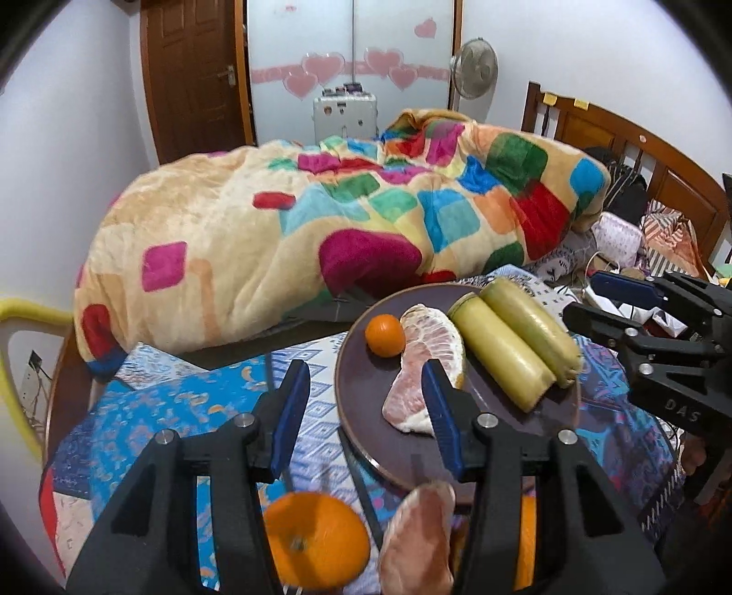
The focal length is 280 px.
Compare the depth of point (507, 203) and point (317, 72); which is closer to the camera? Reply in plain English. Going with point (507, 203).
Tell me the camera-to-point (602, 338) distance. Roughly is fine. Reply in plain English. 11 centimeters, roughly.
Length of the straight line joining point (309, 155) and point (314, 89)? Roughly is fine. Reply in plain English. That's roughly 114 centimeters.
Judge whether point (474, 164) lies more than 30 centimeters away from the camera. yes
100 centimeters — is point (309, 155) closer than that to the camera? yes
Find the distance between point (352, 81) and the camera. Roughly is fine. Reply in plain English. 148 centimeters from the camera.
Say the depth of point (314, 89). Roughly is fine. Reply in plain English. The depth is 146 centimeters.
